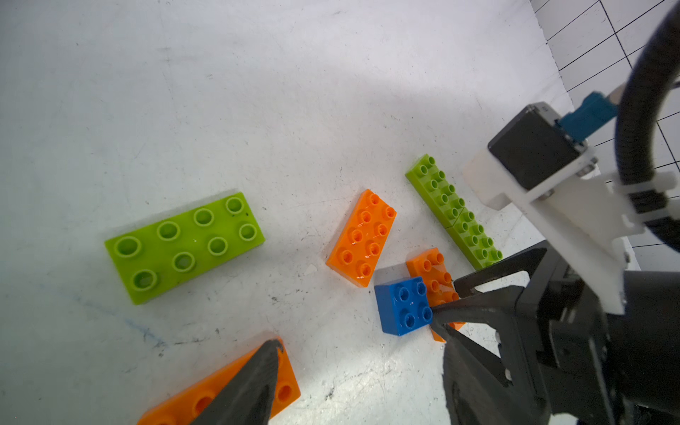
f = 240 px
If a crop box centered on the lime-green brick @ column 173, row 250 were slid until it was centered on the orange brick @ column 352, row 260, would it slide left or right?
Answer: right
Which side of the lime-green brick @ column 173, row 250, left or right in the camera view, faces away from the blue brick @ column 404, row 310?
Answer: left
